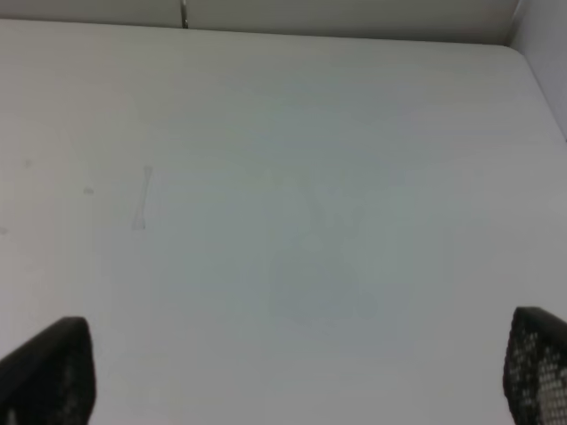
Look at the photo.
Prompt: Find the depth of the spot at pixel (186, 387). (in cm) A rough figure will do.
Response: 38 centimetres

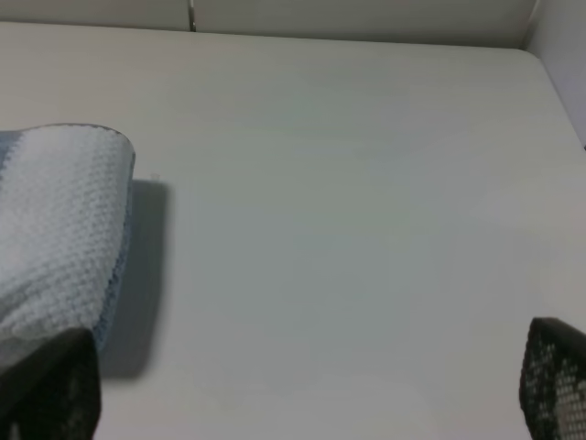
Prompt: Find the depth of the spot at pixel (387, 149). (in cm) A rough figure will do.
Response: 55 centimetres

